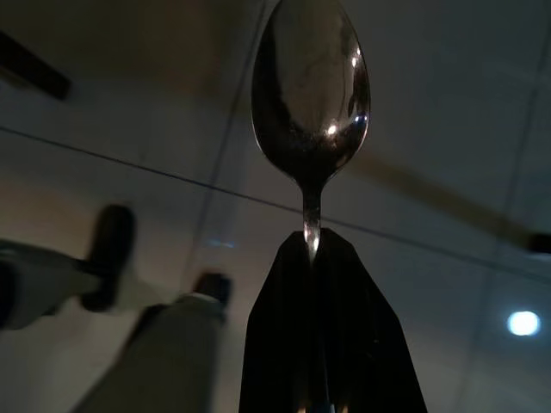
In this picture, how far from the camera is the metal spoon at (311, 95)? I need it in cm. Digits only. 11
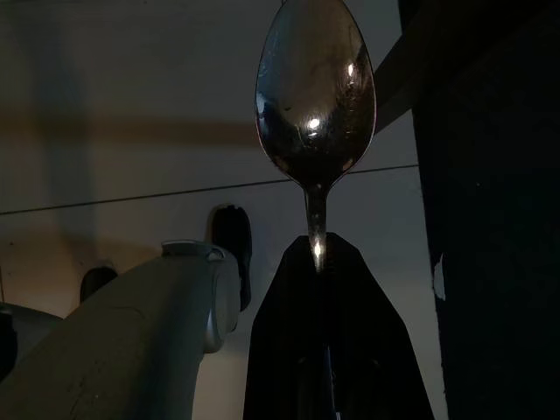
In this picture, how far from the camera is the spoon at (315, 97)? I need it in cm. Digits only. 11
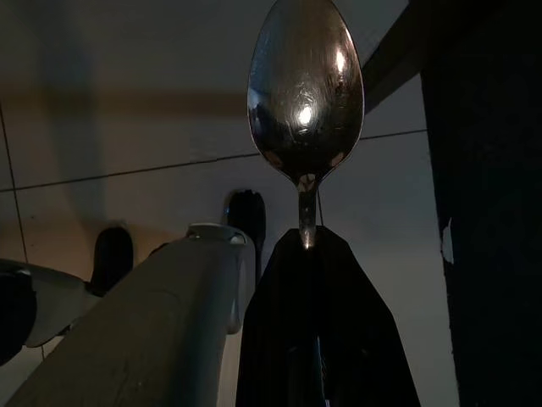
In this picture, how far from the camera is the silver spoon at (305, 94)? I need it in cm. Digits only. 10
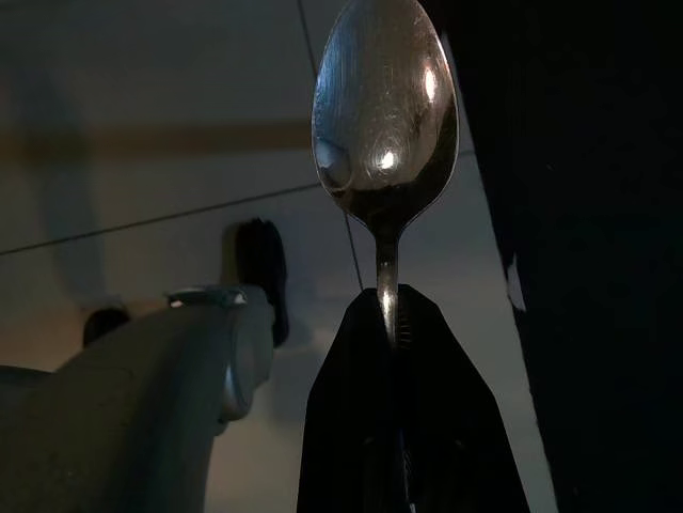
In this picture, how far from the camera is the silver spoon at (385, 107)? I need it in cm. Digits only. 11
